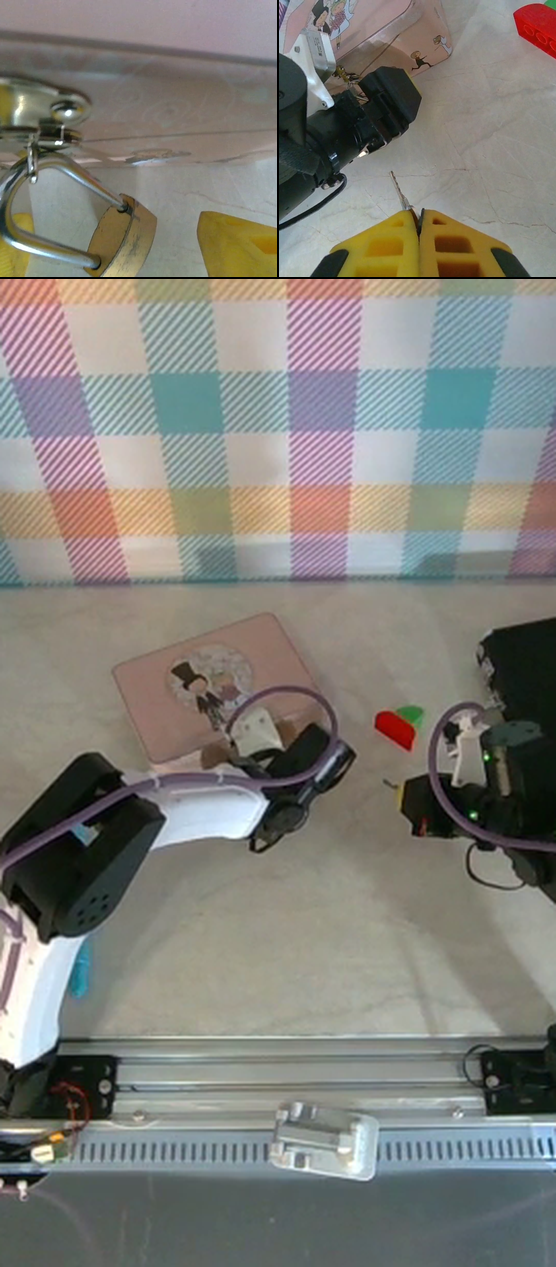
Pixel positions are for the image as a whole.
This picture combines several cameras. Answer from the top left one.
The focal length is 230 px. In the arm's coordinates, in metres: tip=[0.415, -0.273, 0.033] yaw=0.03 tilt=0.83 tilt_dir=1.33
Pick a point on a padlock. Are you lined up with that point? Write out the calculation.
Padlock: pixel (125, 242)
Going straight down, the gripper lands at: (115, 224)
Gap right in the image ≈ 0.000 m
Gap up in the image ≈ -0.005 m
Image right, in the arm's axes = (cos(yaw), sin(yaw)) = (cos(0.03), sin(0.03)) = (1.000, 0.030)
Image up, in the arm's axes = (-sin(yaw), cos(yaw)) = (-0.030, 1.000)
Move = gap right × image right + gap up × image up = 0.000 × (1.000, 0.030) + (-0.005) × (-0.030, 1.000) = (0.000, -0.005) m
Goal = tip + move = (0.415, -0.273) + (0.000, -0.005) = (0.415, -0.278) m
Length of the move = √(0.000² + (-0.005)²) = 0.005 m
Lined up (within 0.02 m)? 0.005 < 0.02, so yes
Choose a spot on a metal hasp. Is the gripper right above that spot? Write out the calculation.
Metal hasp: pixel (18, 109)
Going straight down, the gripper lands at: (115, 224)
Gap right in the image ≈ -0.034 m
Gap up in the image ≈ 0.023 m
Image right, in the arm's axes = (cos(yaw), sin(yaw)) = (cos(0.03), sin(0.03)) = (1.000, 0.030)
Image up, in the arm's axes = (-sin(yaw), cos(yaw)) = (-0.030, 1.000)
Move = gap right × image right + gap up × image up = -0.034 × (1.000, 0.030) + 0.023 × (-0.030, 1.000) = (-0.035, 0.022) m
Goal = tip + move = (0.415, -0.273) + (-0.035, 0.022) = (0.380, -0.251) m
Length of the move = √((-0.035)² + 0.022²) = 0.041 m
Lined up (within 0.02 m)? 0.041 ≥ 0.02, so no
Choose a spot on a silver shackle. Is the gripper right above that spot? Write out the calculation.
Silver shackle: pixel (7, 202)
Going straight down, the gripper lands at: (115, 224)
Gap right in the image ≈ -0.038 m
Gap up in the image ≈ 0.007 m
Image right, in the arm's axes = (cos(yaw), sin(yaw)) = (cos(0.03), sin(0.03)) = (1.000, 0.030)
Image up, in the arm's axes = (-sin(yaw), cos(yaw)) = (-0.030, 1.000)
Move = gap right × image right + gap up × image up = -0.038 × (1.000, 0.030) + 0.007 × (-0.030, 1.000) = (-0.038, 0.006) m
Goal = tip + move = (0.415, -0.273) + (-0.038, 0.006) = (0.377, -0.267) m
Length of the move = √((-0.038)² + 0.006²) = 0.038 m
Lined up (within 0.02 m)? 0.038 ≥ 0.02, so no
